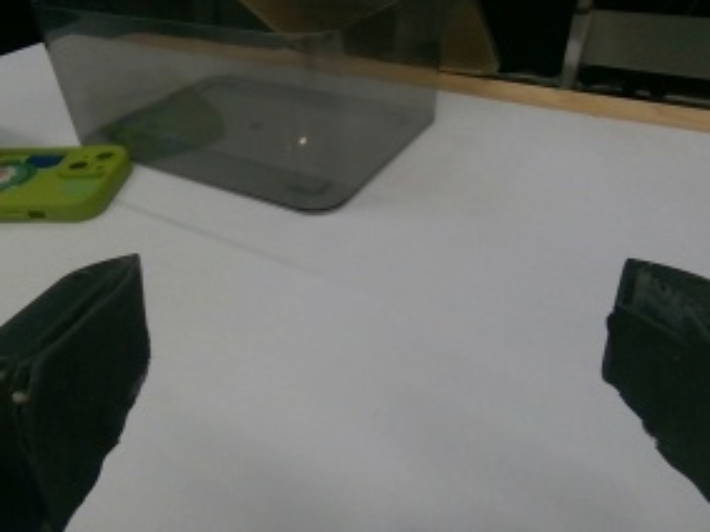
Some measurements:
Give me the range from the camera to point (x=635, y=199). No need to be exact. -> 31 cm
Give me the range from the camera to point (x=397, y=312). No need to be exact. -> 24 cm
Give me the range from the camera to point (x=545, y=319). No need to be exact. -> 24 cm
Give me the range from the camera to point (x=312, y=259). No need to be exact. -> 27 cm
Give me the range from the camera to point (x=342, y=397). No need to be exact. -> 21 cm
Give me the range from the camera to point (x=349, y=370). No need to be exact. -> 22 cm
